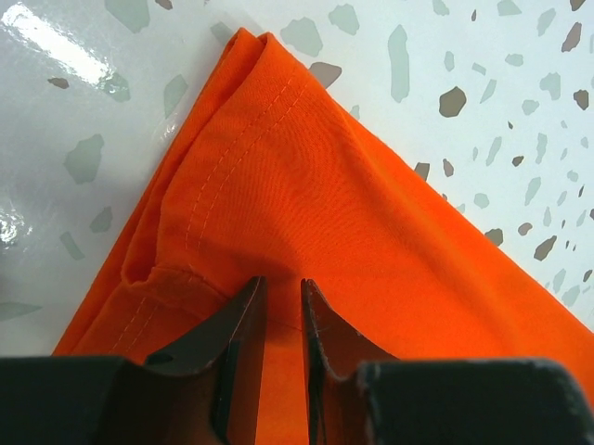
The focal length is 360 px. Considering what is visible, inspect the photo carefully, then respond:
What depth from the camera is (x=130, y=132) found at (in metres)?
0.12

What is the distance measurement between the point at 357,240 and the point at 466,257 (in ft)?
0.27

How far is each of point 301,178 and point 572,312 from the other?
0.905ft

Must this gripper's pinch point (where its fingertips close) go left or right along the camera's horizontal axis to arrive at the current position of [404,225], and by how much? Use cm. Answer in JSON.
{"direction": "right", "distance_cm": 5.8}

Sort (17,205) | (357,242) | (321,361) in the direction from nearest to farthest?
(321,361) < (17,205) < (357,242)

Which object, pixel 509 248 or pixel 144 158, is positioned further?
pixel 509 248

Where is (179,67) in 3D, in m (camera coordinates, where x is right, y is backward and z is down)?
(-0.042, -0.123, -0.054)

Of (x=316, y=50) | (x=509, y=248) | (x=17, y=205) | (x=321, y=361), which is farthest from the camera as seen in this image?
(x=509, y=248)

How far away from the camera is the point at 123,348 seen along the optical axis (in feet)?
0.44

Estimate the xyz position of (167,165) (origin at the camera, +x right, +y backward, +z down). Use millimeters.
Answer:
(-47, -126, -21)

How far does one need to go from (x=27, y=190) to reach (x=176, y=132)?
1.96 inches

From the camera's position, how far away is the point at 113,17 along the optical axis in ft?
0.37

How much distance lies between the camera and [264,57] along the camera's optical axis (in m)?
0.13

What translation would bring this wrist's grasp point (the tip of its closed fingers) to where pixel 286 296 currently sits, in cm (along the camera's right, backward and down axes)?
(0.1, -1.5, 0.7)

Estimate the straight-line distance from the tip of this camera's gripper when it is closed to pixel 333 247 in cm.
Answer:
3.2

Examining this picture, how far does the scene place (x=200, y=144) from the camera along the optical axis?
12.8 cm

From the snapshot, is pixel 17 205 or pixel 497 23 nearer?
pixel 17 205

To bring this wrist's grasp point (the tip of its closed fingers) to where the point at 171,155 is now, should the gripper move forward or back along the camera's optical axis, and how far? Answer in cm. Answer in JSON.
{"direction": "back", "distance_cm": 2.3}

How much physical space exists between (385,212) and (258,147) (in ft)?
0.23

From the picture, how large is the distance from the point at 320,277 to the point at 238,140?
7.4 centimetres

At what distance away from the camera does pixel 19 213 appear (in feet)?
0.37

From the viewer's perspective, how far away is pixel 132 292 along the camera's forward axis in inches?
4.99

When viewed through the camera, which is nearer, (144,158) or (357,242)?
(144,158)

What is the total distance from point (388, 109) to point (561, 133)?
0.460 feet

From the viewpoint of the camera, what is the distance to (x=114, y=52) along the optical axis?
0.374ft

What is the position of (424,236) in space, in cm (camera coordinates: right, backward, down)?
(6.2, -18.5, 0.6)

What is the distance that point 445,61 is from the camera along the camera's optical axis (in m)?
0.17
